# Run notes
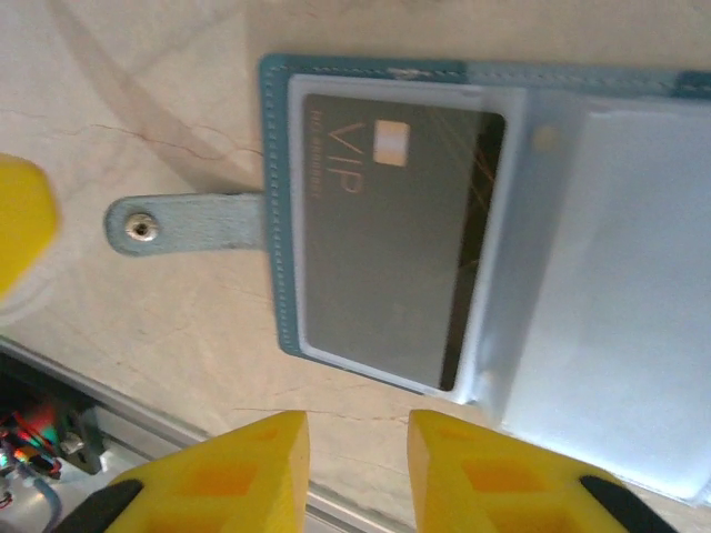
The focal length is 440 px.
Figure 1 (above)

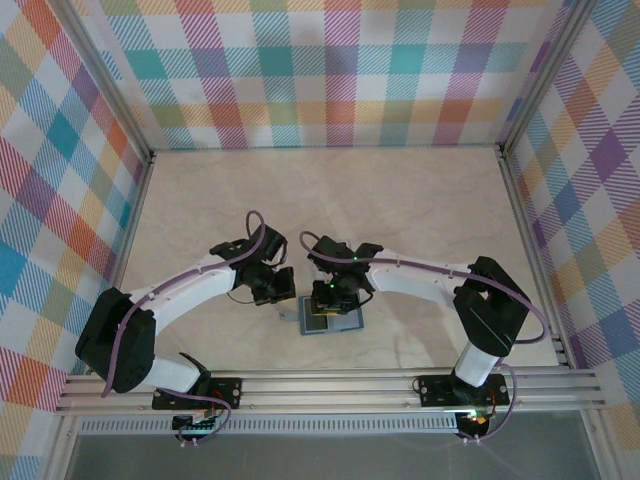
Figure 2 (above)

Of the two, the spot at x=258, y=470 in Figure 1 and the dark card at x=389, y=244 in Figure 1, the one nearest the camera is the spot at x=258, y=470 in Figure 1.
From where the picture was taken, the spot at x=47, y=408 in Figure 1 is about 276 millimetres away.
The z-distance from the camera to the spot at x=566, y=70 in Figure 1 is 97 millimetres.
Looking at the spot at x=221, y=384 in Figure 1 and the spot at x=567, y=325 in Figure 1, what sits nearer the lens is the spot at x=567, y=325 in Figure 1.
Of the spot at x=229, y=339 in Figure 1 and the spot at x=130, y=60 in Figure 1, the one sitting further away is the spot at x=229, y=339 in Figure 1.
